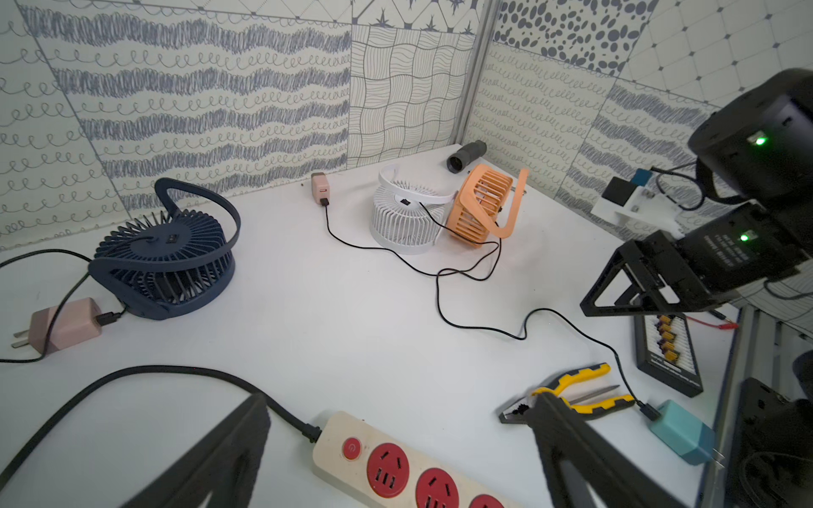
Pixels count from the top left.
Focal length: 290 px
[request] If the image were displayed upside down on a monitor, which of the pink plug adapter at (x=77, y=327) or the orange desk fan at (x=481, y=198) would a viewer see further down the screen?
Options: the orange desk fan | the pink plug adapter
[reply] the orange desk fan
[request] Sweeping across the picture rightward, which of the orange desk fan at (x=481, y=198) or the pink plug adapter at (x=77, y=327) gets touched first?
Options: the orange desk fan | the pink plug adapter
[reply] the pink plug adapter
[request] Would shifting the gripper slightly leftward, as seen by the camera, bring it nearer to the orange desk fan at (x=481, y=198)?
Options: no | yes
[reply] no
[request] If this photo were mirrored by mistake, on which side of the white round grille fan at (x=405, y=230) would the pink plug adapter at (x=77, y=327) appear, right or left?
Options: right | left
[reply] right
[request] Cropping in from just one edge, from which edge, top or bottom, would the white round grille fan at (x=405, y=230) survive longer than the pink plug adapter at (x=77, y=327)?
Options: bottom | top
[reply] bottom
[request] First claim: the pink plug adapter at (x=77, y=327) is not nearer the camera than the orange desk fan at (x=481, y=198). Second claim: the orange desk fan at (x=481, y=198) is not nearer the camera than the pink plug adapter at (x=77, y=327). Which is accurate, the first claim or the second claim?
Options: the first claim | the second claim
[reply] the second claim
